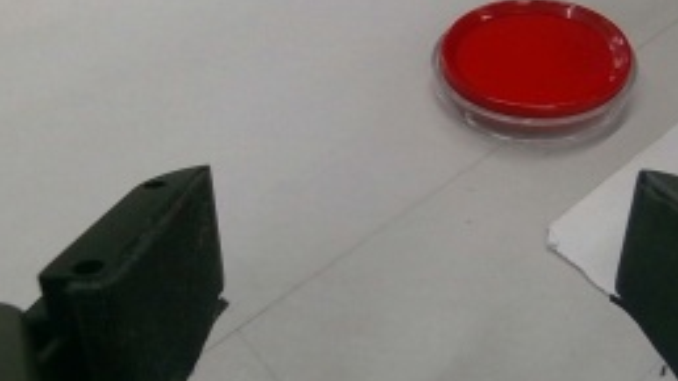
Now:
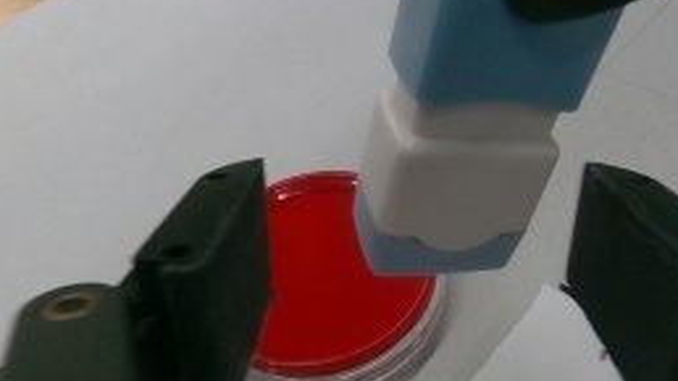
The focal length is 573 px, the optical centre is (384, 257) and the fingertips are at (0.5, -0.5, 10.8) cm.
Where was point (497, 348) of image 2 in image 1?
[671, 129]
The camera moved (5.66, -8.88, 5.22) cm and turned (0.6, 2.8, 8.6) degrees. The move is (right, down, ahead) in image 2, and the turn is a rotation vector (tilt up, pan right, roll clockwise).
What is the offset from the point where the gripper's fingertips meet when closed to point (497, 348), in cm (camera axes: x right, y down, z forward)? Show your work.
Same point in image 1: (671, 129)
Lens distortion: small
Corrected for the turn = (671, 129) rotated by (-0.6, -2.8, -8.6) degrees = (615, 100)
Disparity in y = 100 - 348 = -248 px
Pixels from centre = 100 - 257 = -157 px
Depth = (focal length * move down - pixels from centre * move ahead) / disparity = (573 * (-8.88) - (-157) * 5.22) / (-248) = (-5088.24 - (-819.54)) / (-248) = -4268.7 / (-248) = 17.2 cm
Right of the camera = (x - centre x) * depth / focal length = (497 - 384) * 17.2 / 573 = 3.4 cm
Down from the camera = (y - centre y) * depth / focal length = (348 - 257) * 17.2 / 573 = 2.7 cm
Offset = (right, down, depth) - fingertips = (3.4, 2.7, 17.2) - (0.5, -0.5, 10.8) = (2.9, 3.2, 6.4) cm
If I closed now, would that point be between the fingertips? no
